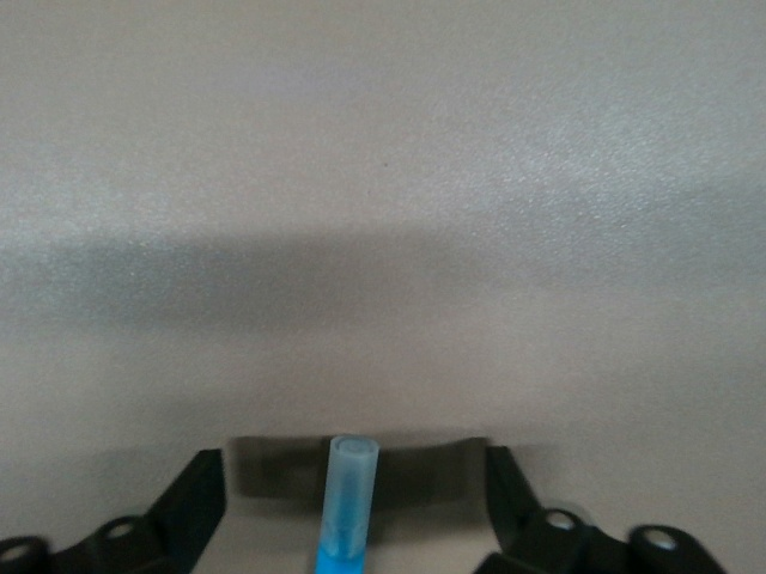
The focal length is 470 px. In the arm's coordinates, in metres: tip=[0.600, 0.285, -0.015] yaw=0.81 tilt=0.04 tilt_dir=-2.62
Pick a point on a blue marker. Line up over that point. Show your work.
Blue marker: at (344, 502)
Where the gripper would land: (355, 457)
Error right in the picture ≈ -0.001 m
Error up in the picture ≈ -0.003 m
Picture right, in the arm's axes = (cos(yaw), sin(yaw)) = (cos(0.81), sin(0.81)) = (0.689, 0.724)
Picture up, in the arm's axes = (-sin(yaw), cos(yaw)) = (-0.724, 0.689)
Move = error right · picture right + error up · picture up = -0.001 · (0.689, 0.724) + (-0.003) · (-0.724, 0.689) = (0.001, -0.003) m
Target = tip + move = (0.600, 0.285) + (0.001, -0.003) = (0.601, 0.282) m
Distance to move = √(0.001² + (-0.003)²) = 0.003 m
Lined up before moving (within 0.02 m)? 0.003 < 0.02, so yes
